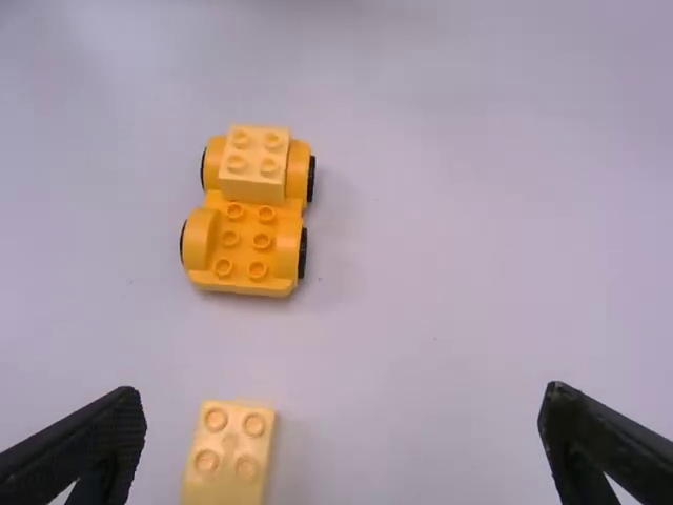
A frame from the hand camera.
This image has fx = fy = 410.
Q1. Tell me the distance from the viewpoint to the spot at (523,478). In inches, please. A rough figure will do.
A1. 7 in

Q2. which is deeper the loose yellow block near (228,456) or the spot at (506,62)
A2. the spot at (506,62)

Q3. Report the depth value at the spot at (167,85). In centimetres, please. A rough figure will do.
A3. 28 cm

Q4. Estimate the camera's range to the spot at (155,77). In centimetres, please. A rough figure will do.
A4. 28 cm

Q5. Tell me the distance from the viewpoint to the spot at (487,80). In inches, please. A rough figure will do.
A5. 12 in

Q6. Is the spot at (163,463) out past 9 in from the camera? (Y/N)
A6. N

